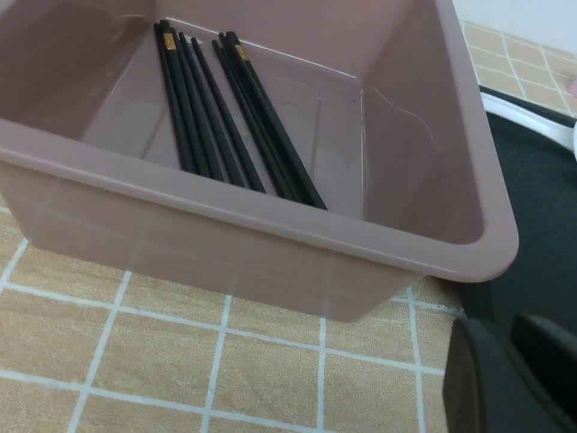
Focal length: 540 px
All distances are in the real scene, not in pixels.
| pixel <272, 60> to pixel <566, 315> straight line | 272 mm |
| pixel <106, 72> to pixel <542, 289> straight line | 296 mm |
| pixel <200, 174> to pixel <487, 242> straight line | 164 mm |
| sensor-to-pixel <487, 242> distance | 202 mm |
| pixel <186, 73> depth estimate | 369 mm |
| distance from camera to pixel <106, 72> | 336 mm |
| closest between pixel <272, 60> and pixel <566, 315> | pixel <566, 315> |
